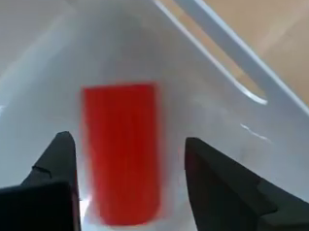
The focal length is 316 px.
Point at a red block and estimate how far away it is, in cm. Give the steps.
Location: (122, 154)
Edge pixels: (117, 84), (128, 225)
Span in pixels = sqrt((128 - 117)^2 + (225 - 84)^2) = 141 px
True span: about 6.7 cm
Distance = focal length * true span / span in pixels = 316 * 6.7 / 141 = 15.0 cm
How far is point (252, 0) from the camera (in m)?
0.159
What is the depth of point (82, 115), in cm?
16.7
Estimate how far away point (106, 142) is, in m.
0.143
